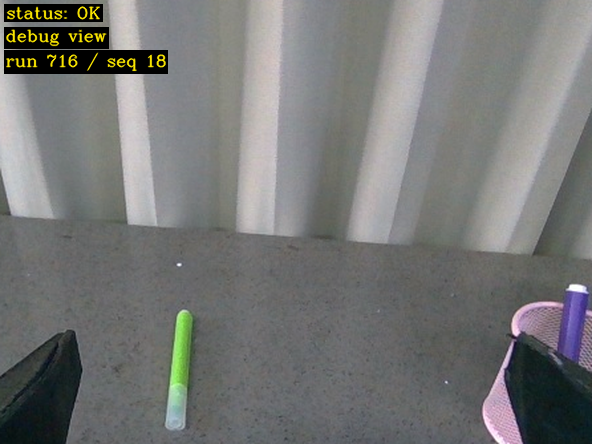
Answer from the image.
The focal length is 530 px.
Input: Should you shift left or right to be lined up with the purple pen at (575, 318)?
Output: Right
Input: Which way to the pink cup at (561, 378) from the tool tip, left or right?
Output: Right
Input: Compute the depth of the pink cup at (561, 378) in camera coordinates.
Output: Around 8.4 centimeters
